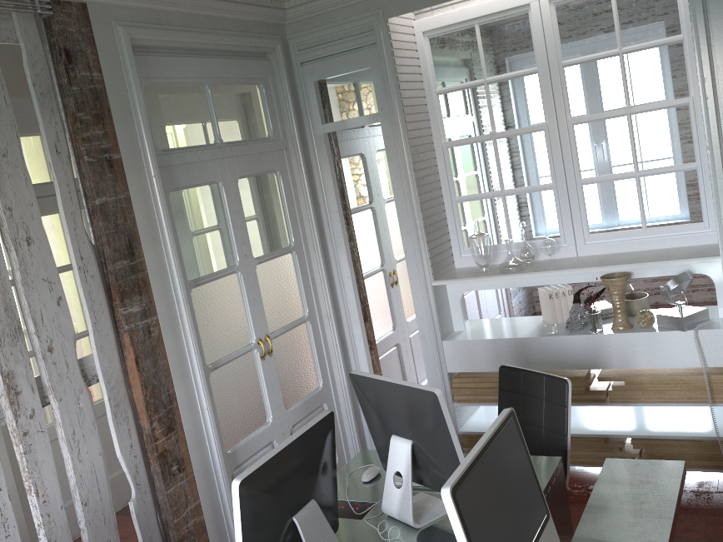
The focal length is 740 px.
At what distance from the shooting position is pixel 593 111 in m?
3.86

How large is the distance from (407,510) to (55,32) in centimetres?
222

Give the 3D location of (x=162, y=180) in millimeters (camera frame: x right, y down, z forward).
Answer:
(-900, -413, 3355)

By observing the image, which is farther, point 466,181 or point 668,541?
point 466,181

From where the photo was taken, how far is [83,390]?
9.52 ft

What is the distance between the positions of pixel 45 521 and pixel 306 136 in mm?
2467

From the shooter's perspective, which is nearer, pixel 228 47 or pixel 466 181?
pixel 228 47

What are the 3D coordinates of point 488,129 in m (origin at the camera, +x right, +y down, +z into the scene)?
(0.72, -0.80, 4.15)

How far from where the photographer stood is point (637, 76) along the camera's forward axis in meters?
3.72

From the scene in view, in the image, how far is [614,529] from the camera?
7.31ft

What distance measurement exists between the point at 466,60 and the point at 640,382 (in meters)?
1.98

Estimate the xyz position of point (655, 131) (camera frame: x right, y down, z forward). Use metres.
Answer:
(1.51, -0.71, 3.74)

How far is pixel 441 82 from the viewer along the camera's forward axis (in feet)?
13.8

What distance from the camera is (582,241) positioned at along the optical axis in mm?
4017

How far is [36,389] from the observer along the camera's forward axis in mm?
2723

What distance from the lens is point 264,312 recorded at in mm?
3916

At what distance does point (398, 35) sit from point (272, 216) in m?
1.21

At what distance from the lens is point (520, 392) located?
10.7 ft

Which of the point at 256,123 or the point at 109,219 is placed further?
the point at 256,123

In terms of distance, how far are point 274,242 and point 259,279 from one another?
251 millimetres

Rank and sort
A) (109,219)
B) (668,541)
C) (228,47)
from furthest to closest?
(228,47) → (109,219) → (668,541)

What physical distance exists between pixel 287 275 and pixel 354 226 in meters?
0.84

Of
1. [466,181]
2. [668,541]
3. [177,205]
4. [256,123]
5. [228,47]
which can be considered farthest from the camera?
[466,181]
